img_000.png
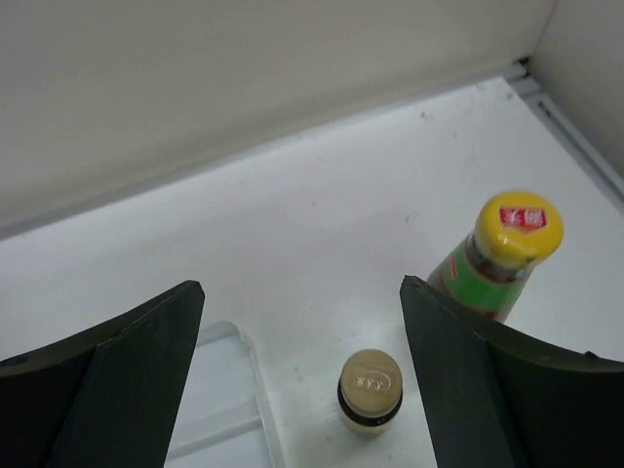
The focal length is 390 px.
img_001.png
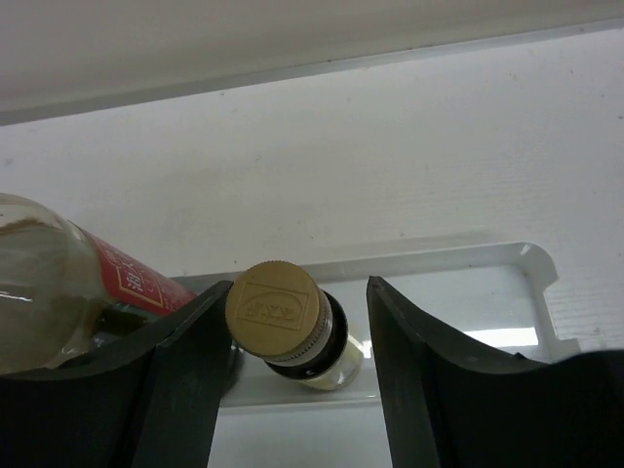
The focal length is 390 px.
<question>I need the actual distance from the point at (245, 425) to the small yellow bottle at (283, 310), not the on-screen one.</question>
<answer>Just about 178 mm.</answer>
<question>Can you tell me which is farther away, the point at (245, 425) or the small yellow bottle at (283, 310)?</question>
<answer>The point at (245, 425) is further away.</answer>
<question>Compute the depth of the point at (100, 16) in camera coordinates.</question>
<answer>Estimated at 311 mm.</answer>
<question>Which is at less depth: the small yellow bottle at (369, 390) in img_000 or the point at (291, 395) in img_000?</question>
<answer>The small yellow bottle at (369, 390) in img_000 is nearer the lens.</answer>
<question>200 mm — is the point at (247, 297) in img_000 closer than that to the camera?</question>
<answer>nope</answer>
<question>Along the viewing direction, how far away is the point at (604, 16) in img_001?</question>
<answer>332 mm, roughly.</answer>
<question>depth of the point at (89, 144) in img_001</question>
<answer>I'd say 354 mm.</answer>
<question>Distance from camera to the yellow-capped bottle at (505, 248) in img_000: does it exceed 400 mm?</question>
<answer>nope</answer>
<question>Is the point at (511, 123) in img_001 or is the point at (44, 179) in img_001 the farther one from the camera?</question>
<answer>Looks like the point at (44, 179) in img_001.</answer>
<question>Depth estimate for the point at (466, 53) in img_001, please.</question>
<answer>Looks like 328 mm.</answer>
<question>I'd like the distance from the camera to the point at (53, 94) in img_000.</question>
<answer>It's roughly 335 mm from the lens.</answer>
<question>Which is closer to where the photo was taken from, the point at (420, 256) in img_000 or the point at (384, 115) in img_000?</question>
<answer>The point at (420, 256) in img_000 is closest.</answer>
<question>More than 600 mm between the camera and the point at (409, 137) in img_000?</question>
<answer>nope</answer>
